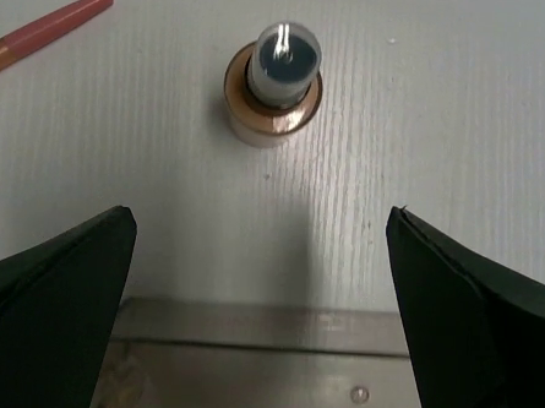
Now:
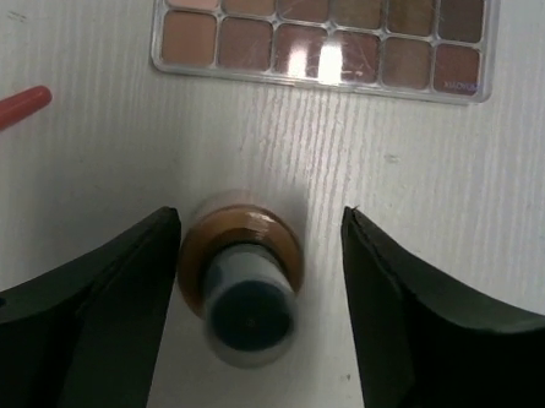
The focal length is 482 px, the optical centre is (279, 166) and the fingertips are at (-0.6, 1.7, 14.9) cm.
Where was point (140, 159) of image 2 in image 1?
[186, 50]
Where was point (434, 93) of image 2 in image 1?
out of view
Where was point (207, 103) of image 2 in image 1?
[237, 3]
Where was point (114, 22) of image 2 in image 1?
out of view
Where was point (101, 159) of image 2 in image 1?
[154, 51]
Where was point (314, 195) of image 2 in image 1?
[328, 71]
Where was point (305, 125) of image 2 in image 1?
[318, 16]
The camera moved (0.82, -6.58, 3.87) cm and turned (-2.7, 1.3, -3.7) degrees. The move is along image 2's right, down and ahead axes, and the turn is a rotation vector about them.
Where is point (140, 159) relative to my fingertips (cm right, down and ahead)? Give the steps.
Match in image 1: (186, 50)
Lens distortion: small
Corrected for the turn = (186, 50) rotated by (2.7, -1.3, 3.7) degrees = (182, 19)
Shift in y = 19 − 159 = -140 px
Pixels from centre = 19 − 166 = -147 px
Depth = (focal length × move down − pixels from centre × move ahead) ÷ shift = (482 × (-6.58) − (-147) × 3.87) ÷ (-140) = (-3171.56 − (-568.89)) ÷ (-140) = -2602.67 ÷ (-140) = 18.6 cm
Right of the camera = (x − centre x) × depth ÷ focal length = (140 − 279) × 18.6 ÷ 482 = -5.4 cm
Down from the camera = (y − centre y) × depth ÷ focal length = (159 − 166) × 18.6 ÷ 482 = -0.3 cm
From the fingertips = (right, down, depth) − fingertips = (-5.4, -0.3, 18.6) − (-0.6, 1.7, 14.9) = (-4.8, -2.0, 3.7) cm
If I closed now, would that point be between the fingertips? no
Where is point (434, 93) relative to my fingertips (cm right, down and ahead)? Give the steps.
Match in image 1: out of view, so can't triangulate
Depth by eye ≈ 19.0 cm
Right of the camera = (x − centre x) × depth ÷ focal length = (434 − 279) × 19.0 ÷ 482 = 6.1 cm
Down from the camera = (y − centre y) × depth ÷ focal length = (93 − 166) × 19.0 ÷ 482 = -2.9 cm
From the fingertips = (right, down, depth) − fingertips = (6.1, -2.9, 19.0) − (-0.6, 1.7, 14.9) = (6.7, -4.6, 4.1) cm
If I closed now, would that point be between the fingertips? no
